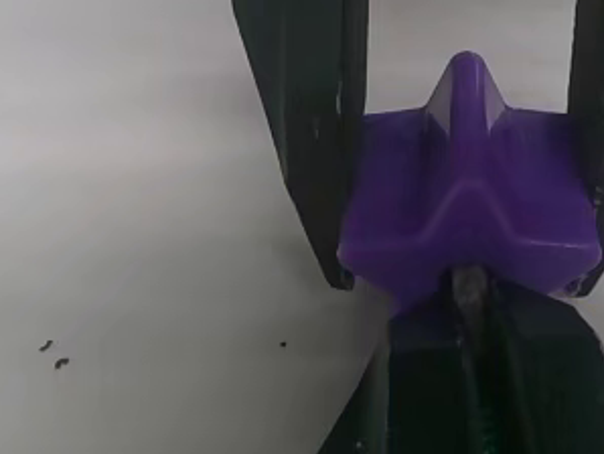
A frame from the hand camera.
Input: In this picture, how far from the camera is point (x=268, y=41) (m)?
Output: 0.097 m
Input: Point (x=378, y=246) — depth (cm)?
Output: 9.7 cm
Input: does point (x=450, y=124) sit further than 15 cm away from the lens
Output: no
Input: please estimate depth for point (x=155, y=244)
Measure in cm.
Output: 13.3 cm
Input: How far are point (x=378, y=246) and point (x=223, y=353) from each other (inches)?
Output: 1.2 in
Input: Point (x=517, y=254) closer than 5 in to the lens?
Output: yes
